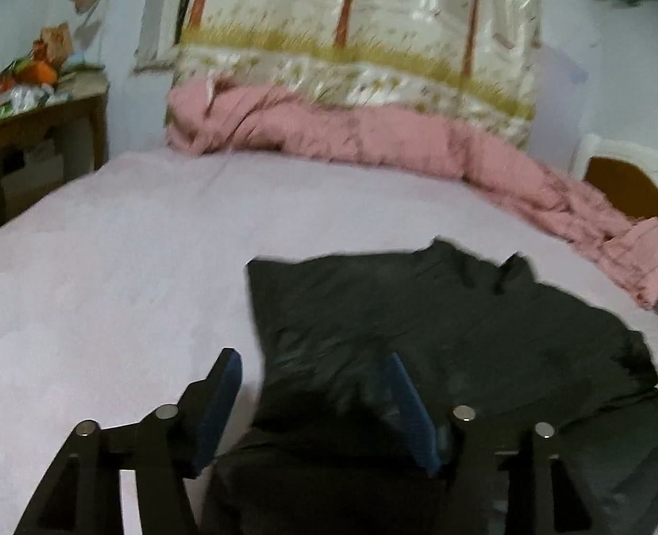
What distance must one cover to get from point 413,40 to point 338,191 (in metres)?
0.747

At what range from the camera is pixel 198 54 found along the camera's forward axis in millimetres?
761

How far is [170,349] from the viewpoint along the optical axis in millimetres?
204

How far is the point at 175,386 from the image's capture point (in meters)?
0.178

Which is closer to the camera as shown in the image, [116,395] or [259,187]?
[116,395]

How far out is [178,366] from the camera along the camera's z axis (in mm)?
194

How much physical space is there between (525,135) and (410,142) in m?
0.753

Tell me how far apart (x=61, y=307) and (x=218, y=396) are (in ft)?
0.858

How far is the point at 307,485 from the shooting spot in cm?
10.8

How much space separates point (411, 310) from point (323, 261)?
10.3 cm

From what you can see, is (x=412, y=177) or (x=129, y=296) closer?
(x=129, y=296)

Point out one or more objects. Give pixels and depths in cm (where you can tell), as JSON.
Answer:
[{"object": "pink checked quilt", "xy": [386, 138], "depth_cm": 79.3}, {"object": "cluttered wooden side table", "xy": [15, 120]}, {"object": "patterned pillow", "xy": [362, 42], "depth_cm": 85.0}, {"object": "large black jacket", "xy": [435, 321], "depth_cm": 25.2}]

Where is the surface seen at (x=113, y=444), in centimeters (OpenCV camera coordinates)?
(-5.8, 4.8, 5.4)

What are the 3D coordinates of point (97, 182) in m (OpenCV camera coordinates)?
(-0.503, -0.194, 0.484)

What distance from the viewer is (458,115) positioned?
3.254ft

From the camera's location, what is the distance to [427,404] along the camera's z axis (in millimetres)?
73

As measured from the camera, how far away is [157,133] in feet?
3.350

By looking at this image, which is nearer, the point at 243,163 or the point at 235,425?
the point at 235,425
